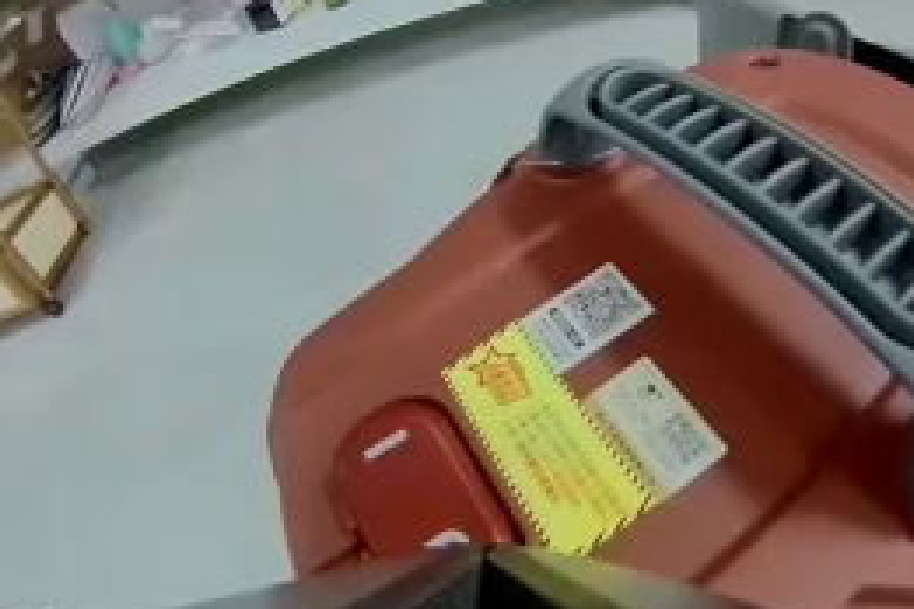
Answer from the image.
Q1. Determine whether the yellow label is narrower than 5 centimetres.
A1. yes

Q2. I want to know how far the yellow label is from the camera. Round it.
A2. 12 centimetres

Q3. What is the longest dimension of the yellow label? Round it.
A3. 6 centimetres

